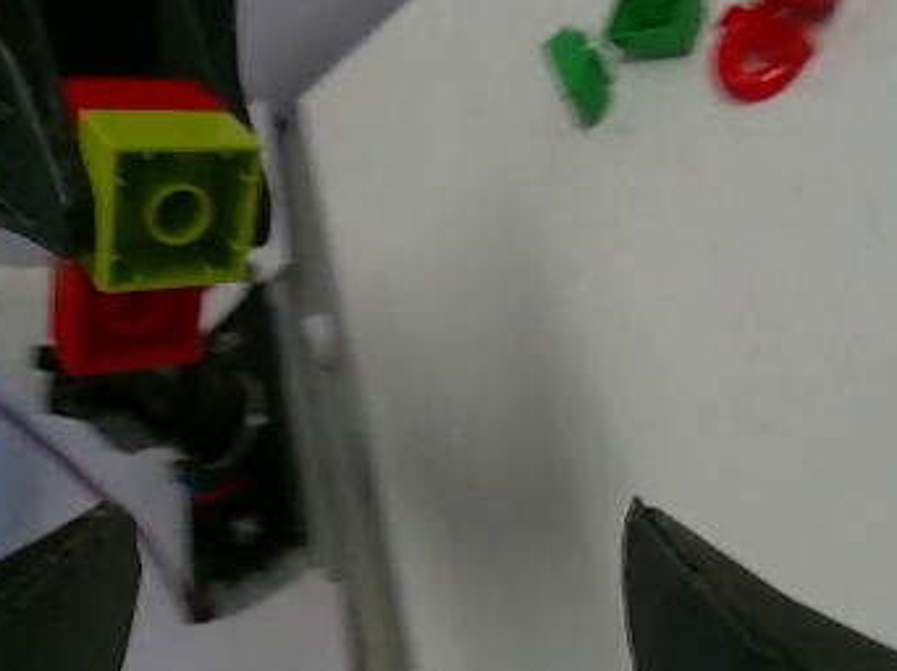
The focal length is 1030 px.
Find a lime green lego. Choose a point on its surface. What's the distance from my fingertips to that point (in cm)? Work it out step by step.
Where the fingertips would meet: at (382, 525), depth ~ 14.9 cm
Lime green lego: at (177, 174), depth ~ 20.4 cm
Ahead = object depth - fingertip depth = 20.4 - 14.9 = 5.5 cm
Right of the fingertips ~ -4.3 cm
Down from the fingertips ~ -6.4 cm
Straight-line distance = sqrt(ahead**2 + right**2 + down**2) = sqrt(5.5**2 + (-4.3)**2 + (-6.4)**2) = 9.5 cm
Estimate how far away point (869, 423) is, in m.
0.408
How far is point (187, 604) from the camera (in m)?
0.642
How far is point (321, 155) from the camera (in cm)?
74.7
